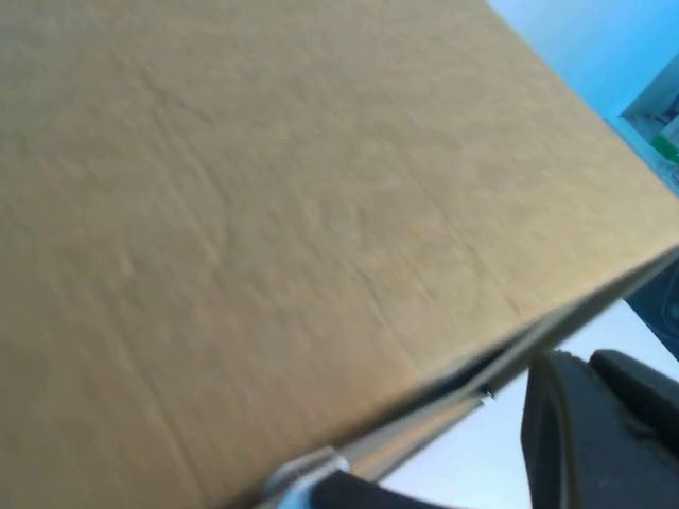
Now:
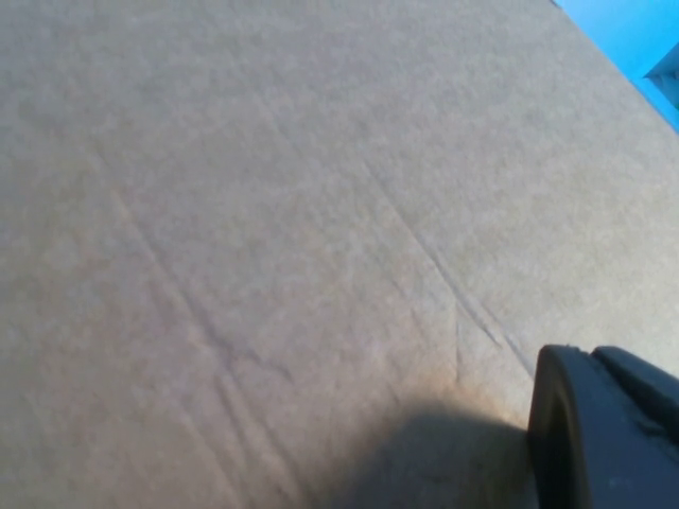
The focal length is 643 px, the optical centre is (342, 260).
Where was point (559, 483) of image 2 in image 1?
on the gripper
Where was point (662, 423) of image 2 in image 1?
on the gripper
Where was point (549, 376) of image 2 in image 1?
on the gripper
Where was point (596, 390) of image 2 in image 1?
on the gripper
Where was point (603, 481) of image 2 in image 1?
on the gripper
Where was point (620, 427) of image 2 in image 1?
on the gripper
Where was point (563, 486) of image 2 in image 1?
on the gripper
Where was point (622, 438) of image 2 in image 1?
on the gripper
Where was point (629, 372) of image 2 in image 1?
on the gripper
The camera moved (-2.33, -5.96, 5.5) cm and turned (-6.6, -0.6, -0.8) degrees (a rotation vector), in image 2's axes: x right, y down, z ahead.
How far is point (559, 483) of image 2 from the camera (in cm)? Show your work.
Same point in image 1: it moves with the camera, so can't triangulate
Estimated depth: about 9.9 cm
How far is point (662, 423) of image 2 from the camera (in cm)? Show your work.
Same point in image 1: it moves with the camera, so can't triangulate
Estimated depth: about 9.0 cm
